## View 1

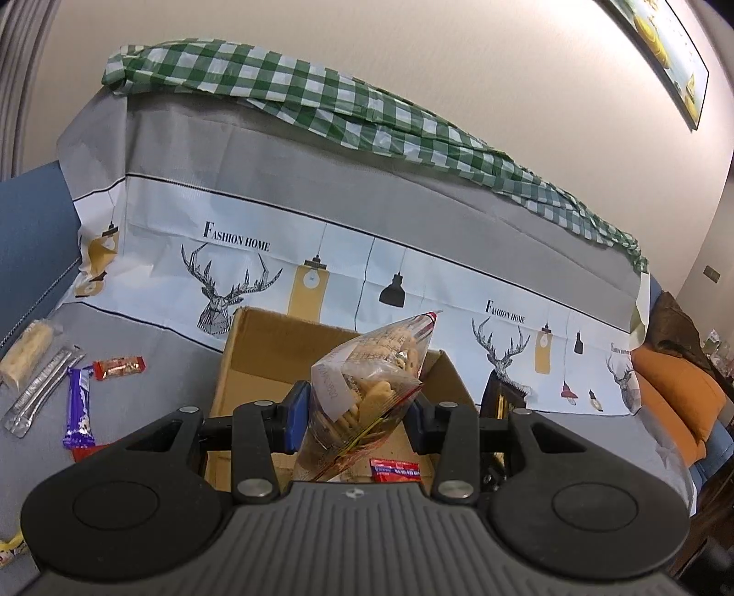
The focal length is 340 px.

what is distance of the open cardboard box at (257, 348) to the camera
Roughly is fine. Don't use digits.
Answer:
Four hundred seven millimetres
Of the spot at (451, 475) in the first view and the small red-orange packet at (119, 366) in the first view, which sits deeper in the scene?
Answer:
The small red-orange packet at (119, 366) in the first view
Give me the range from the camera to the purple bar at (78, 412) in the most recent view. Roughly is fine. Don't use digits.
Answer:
Two hundred sixty-four millimetres
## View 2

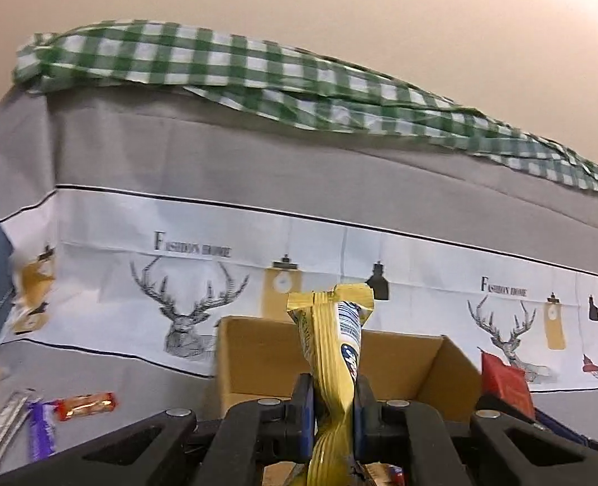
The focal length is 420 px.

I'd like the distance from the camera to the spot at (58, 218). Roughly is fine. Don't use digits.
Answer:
Five hundred fifty-nine millimetres
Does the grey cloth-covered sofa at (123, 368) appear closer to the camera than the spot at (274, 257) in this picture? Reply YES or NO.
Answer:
YES
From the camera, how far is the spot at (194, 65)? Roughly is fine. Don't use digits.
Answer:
Six hundred nine millimetres
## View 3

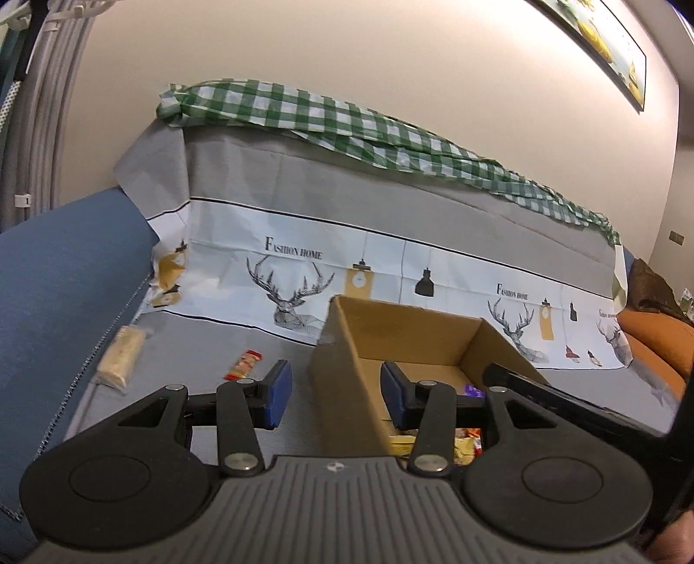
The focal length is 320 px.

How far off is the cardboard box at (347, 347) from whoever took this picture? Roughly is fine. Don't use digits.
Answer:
Three hundred forty-three millimetres
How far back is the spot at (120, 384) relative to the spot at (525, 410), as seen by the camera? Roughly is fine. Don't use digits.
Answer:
Two hundred forty-two millimetres
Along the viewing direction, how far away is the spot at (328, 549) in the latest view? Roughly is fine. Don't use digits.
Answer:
Thirty-eight millimetres
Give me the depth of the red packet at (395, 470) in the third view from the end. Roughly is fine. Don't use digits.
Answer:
Three hundred seventy-three millimetres
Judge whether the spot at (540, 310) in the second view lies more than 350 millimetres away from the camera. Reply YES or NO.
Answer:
YES
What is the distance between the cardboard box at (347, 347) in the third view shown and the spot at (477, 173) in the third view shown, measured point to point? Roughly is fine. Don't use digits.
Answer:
Six hundred fifty-six millimetres
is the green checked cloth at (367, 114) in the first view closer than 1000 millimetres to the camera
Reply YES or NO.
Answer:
YES
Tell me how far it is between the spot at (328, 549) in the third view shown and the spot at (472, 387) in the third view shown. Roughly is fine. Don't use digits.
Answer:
Five hundred thirty-seven millimetres
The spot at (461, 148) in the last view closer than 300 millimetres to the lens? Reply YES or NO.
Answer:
NO
